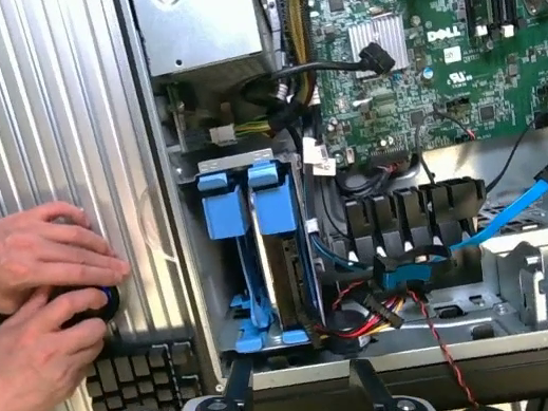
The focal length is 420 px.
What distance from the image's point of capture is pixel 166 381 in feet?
1.339

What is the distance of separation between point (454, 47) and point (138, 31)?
25.7 centimetres

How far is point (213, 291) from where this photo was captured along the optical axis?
0.942 ft

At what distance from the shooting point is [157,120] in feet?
0.744

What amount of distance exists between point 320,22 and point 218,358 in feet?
0.906

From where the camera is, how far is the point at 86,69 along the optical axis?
397 millimetres

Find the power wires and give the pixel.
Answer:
[373,320]

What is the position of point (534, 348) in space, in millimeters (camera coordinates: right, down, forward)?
(148, 81, 233)

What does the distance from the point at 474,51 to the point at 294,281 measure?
0.829 ft

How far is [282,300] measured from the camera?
9.85 inches

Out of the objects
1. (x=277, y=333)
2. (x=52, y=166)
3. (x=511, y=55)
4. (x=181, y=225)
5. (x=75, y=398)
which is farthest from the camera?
(x=75, y=398)

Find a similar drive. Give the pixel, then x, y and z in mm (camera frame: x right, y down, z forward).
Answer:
[221, 216], at (-31, 6, 247)

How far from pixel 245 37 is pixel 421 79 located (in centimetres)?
19.4

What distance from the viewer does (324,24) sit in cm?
35.1

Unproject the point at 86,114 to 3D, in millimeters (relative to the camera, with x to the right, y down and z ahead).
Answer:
(-183, -88, 404)

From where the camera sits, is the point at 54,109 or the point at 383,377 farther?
the point at 54,109

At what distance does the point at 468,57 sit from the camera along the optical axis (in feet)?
1.140

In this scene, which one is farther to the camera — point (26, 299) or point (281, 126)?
point (26, 299)

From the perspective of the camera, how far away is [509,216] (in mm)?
260
